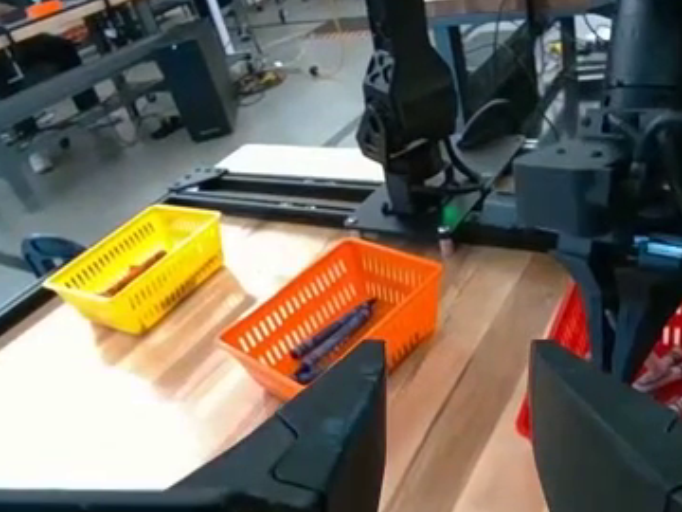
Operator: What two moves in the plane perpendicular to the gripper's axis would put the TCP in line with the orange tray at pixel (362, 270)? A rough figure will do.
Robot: The gripper should go 5 centimetres to the left and 14 centimetres down.
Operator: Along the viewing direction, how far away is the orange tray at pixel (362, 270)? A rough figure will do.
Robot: Estimated at 54 centimetres.
